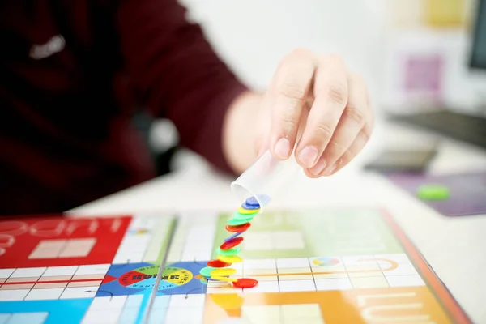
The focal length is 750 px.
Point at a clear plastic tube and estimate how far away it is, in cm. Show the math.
Position in the image: (265, 179)
Edge pixels: (236, 194), (296, 162)
Span in pixels = sqrt((296 - 236)^2 + (194 - 162)^2) = 68 px
Physical span: about 4.8 cm
Distance = focal length * physical span / span in pixels = 750 * 4.8 / 68 = 52.9 cm
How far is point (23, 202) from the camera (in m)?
0.74
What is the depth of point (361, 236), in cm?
56.2
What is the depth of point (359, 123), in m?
0.55
